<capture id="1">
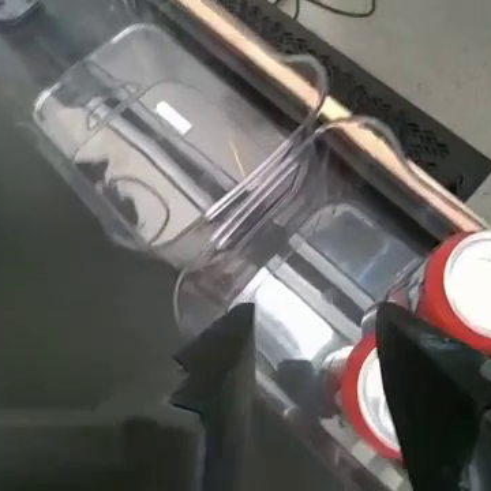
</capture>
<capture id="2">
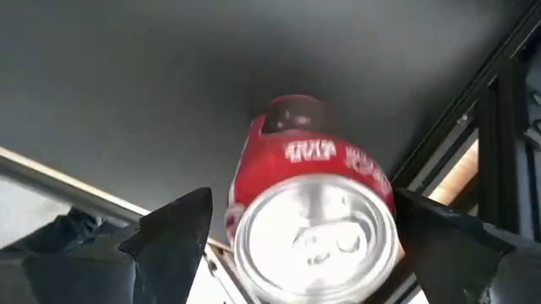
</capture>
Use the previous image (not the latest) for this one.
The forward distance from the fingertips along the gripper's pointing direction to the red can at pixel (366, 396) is 7.3 centimeters.
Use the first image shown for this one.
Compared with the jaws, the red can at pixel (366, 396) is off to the right.
